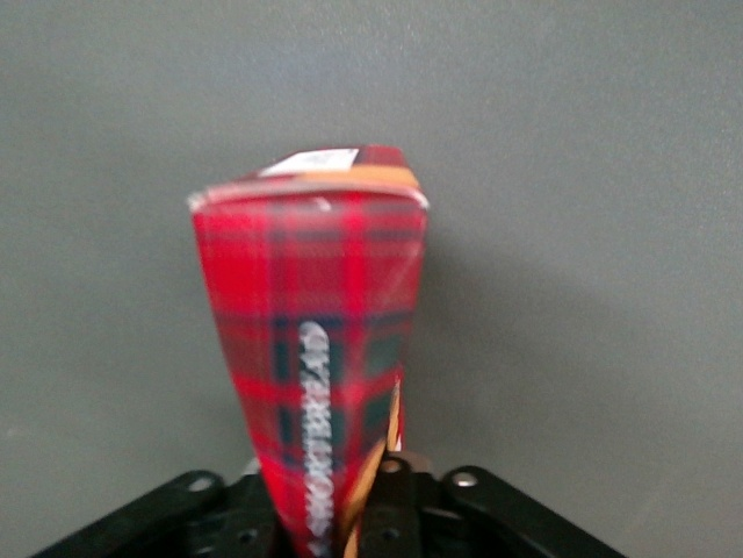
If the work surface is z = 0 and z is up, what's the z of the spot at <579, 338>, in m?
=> Relative to the work surface, the height of the spot at <579, 338> is 0.000m.
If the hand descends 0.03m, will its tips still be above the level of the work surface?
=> Yes
